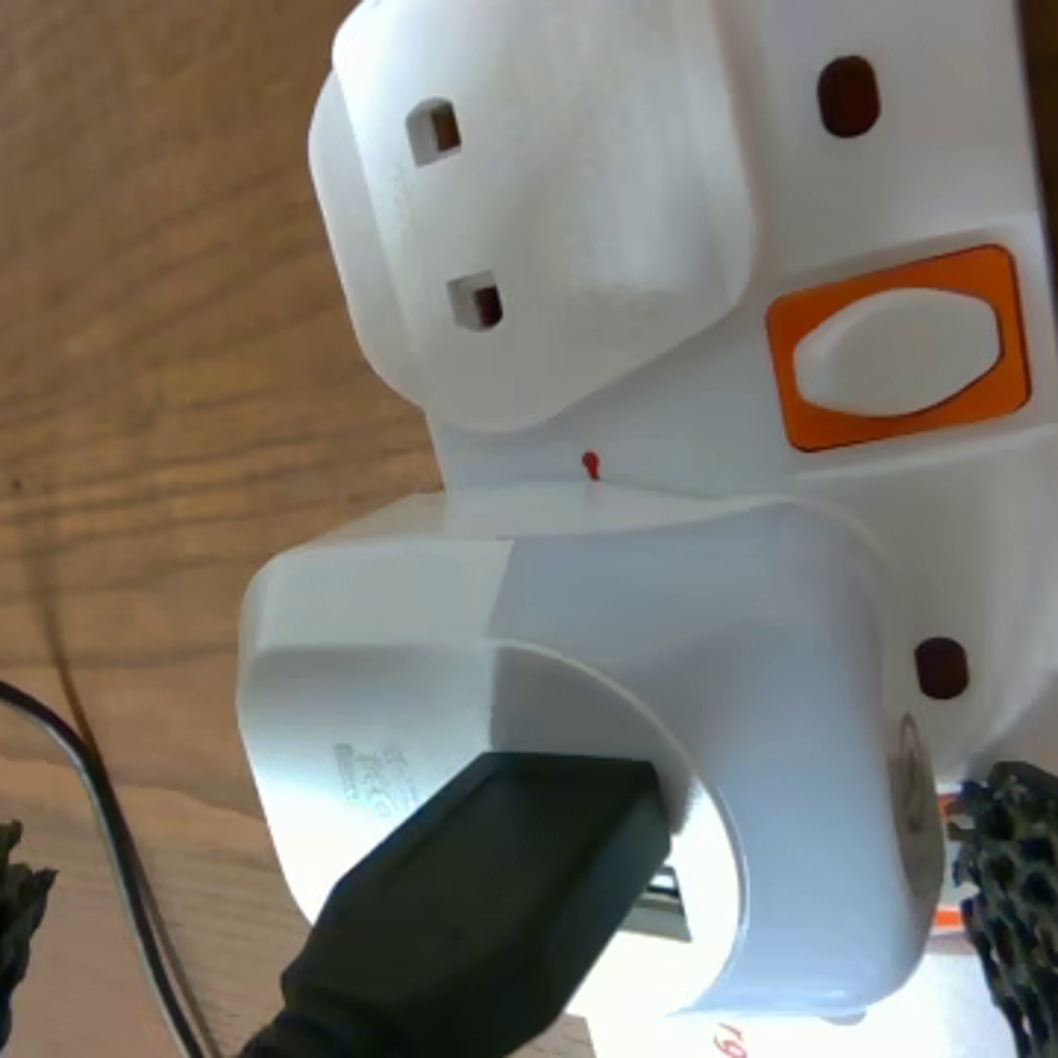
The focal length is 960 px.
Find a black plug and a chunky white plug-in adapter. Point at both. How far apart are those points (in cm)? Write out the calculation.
Black plug: at (471, 915), depth ≈ 5.8 cm
Chunky white plug-in adapter: at (530, 166), depth ≈ 9.4 cm
Offset across the image ≈ 6.0 cm
Depth offset = 9.4 - 5.8 = 3.6 cm
Straight-line distance = √(offset across the image² + depth offset²) = √(6.0² + 3.6²) = 7.0 cm
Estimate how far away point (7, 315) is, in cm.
19.3
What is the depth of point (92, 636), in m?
0.213
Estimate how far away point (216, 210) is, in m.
0.155
